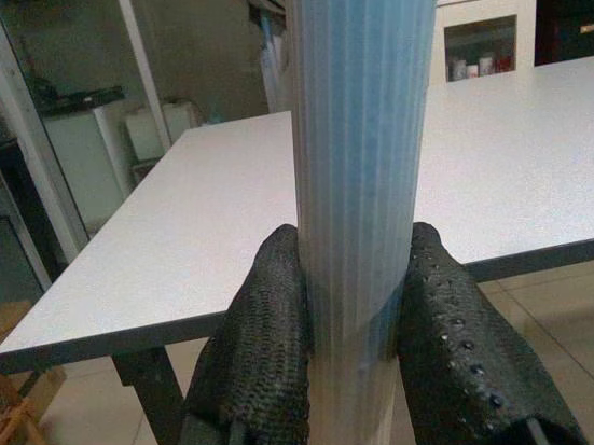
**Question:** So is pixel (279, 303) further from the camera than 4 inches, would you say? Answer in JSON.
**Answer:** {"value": false}

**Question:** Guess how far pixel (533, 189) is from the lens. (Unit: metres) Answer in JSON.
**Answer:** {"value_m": 0.354}

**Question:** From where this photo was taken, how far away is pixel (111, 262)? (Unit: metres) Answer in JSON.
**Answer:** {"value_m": 0.380}

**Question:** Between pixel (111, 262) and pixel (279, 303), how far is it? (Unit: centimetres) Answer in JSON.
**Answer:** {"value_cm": 34.8}

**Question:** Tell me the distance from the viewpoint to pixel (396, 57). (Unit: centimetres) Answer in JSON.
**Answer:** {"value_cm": 5.8}

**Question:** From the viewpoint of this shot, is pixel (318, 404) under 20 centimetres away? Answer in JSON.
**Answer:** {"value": true}

